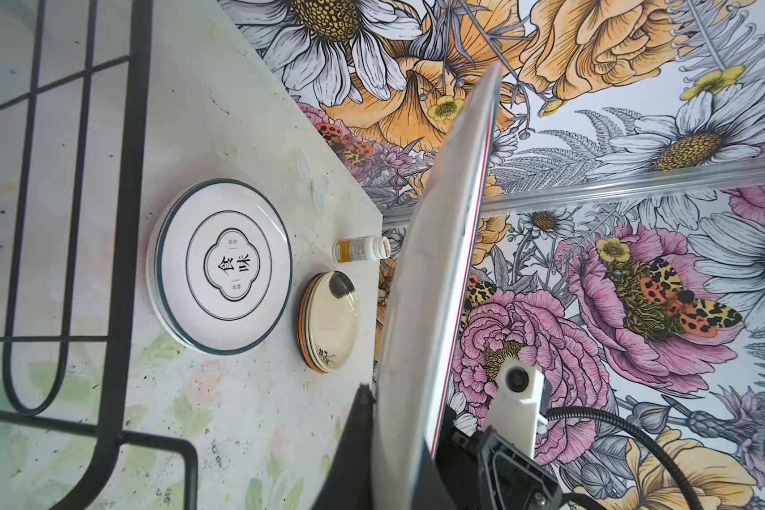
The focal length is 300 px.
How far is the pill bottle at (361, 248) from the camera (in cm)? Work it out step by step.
True size ≈ 11.7 cm
Edge pixels: (332, 251), (390, 247)
Size in the image = √((390 - 332)² + (251 - 247)²) = 58 px
Distance = focal length · true size / size in the image = 300 · 11.7 / 58 = 60.5 cm
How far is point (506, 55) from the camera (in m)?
0.454
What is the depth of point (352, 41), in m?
0.444
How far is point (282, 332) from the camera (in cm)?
44.8
